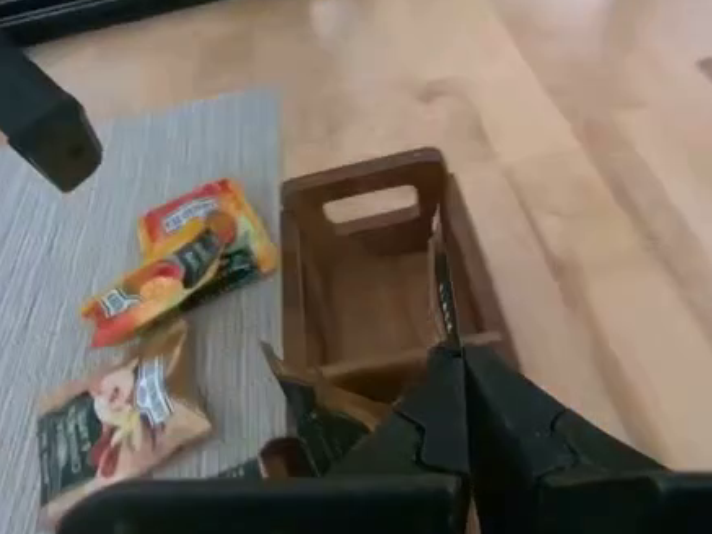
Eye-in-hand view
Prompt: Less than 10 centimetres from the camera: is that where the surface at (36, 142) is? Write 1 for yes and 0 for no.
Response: 0

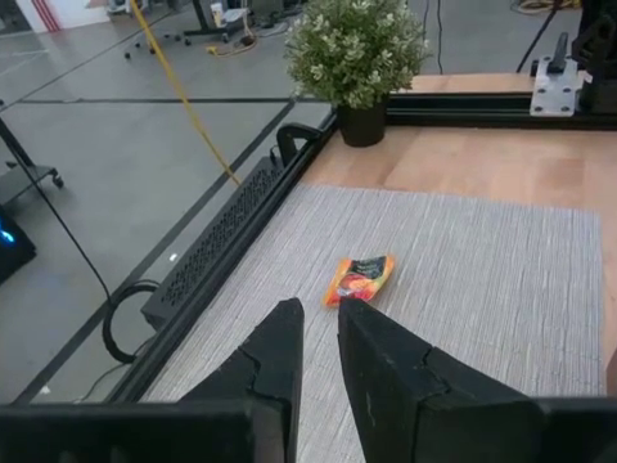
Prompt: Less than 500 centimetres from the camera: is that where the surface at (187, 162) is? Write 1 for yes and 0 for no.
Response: 1

